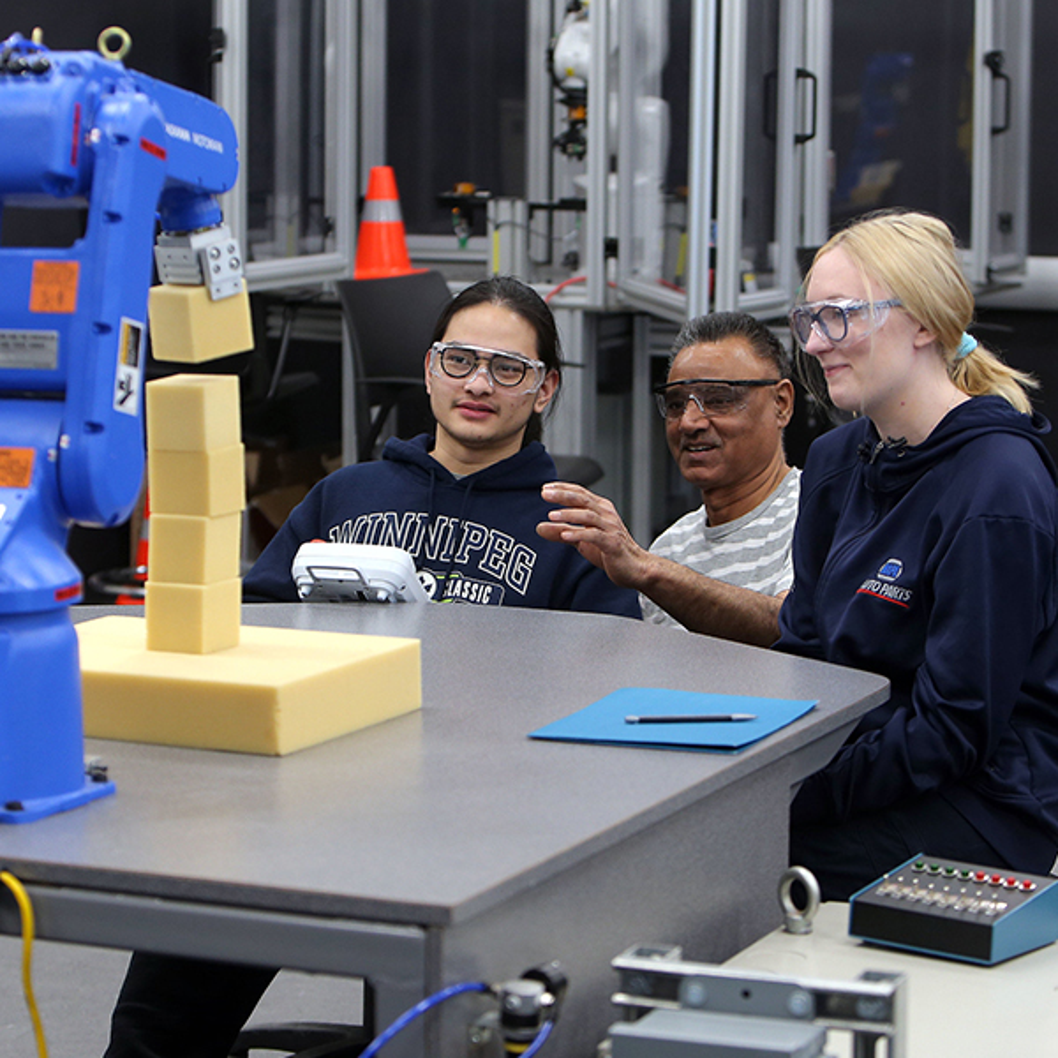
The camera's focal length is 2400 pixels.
What is the Euclidean distance between the blue folder located at column 674, row 734 and the young man's safety glasses located at column 491, row 364? I need it in feet. Number only.
3.6
Which is the closer of the two, the black pen or the young man's safety glasses located at column 491, row 364?
black pen
what is distance between the black pen located at column 693, row 718 and the yellow foam block located at column 245, row 688
I need it in feet. Number only.
1.4
Give the true size of the young man's safety glasses located at column 491, row 364 along its longest axis. I need it in feet. Number only.
0.5
length the yellow foam block located at column 245, row 688 please
I need it in feet. Number only.
1.0
